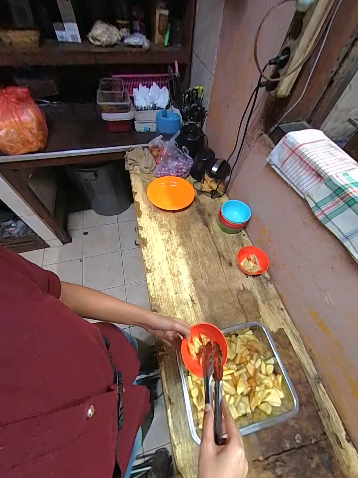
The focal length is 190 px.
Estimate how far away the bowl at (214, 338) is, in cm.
46.5
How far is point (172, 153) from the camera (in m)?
0.855
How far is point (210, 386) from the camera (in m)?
0.368
